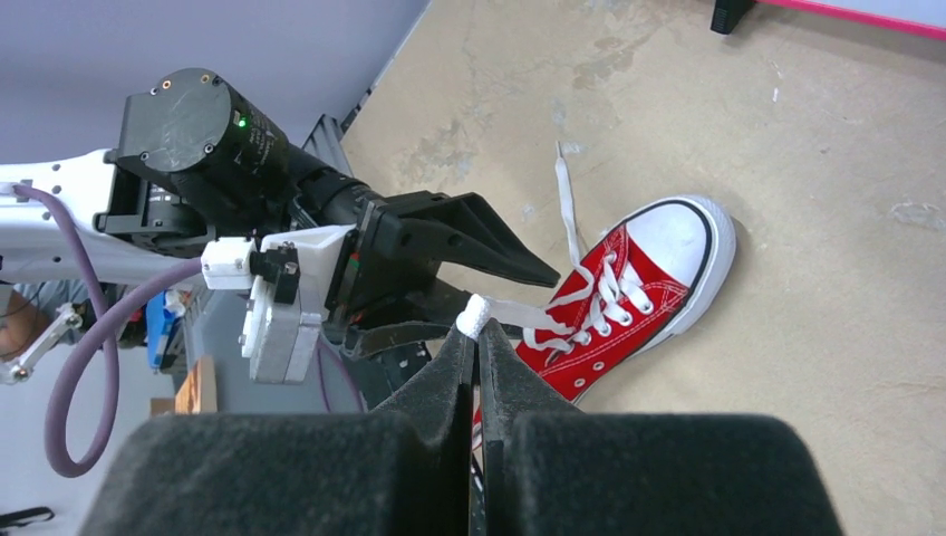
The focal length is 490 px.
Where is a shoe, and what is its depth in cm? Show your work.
Pixel: (642, 285)
Opposite edges: (590, 386), (646, 205)
Size in pixels = sqrt((646 - 590)**2 + (386 - 205)**2) = 189 px
Real size ~ 13.4 cm
Distance = focal length * real size / size in pixels = 490 * 13.4 / 189 = 34.7 cm
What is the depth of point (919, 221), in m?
0.268
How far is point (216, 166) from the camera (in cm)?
23.2
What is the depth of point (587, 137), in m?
0.423
